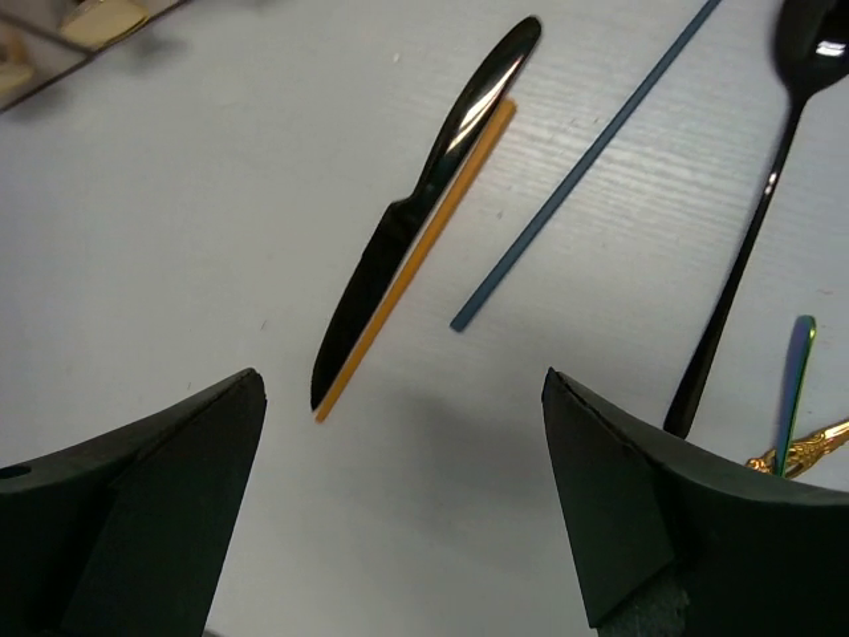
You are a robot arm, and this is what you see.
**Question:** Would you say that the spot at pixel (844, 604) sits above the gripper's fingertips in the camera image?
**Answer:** No.

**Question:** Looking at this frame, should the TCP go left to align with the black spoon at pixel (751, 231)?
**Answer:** No.

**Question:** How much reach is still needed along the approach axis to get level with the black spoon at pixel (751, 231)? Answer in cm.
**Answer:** 9.0 cm.

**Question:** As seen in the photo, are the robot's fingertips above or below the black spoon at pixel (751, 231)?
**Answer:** Below.

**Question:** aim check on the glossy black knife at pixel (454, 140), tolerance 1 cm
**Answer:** No.

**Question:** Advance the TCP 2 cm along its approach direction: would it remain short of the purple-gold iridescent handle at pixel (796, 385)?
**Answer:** Yes.

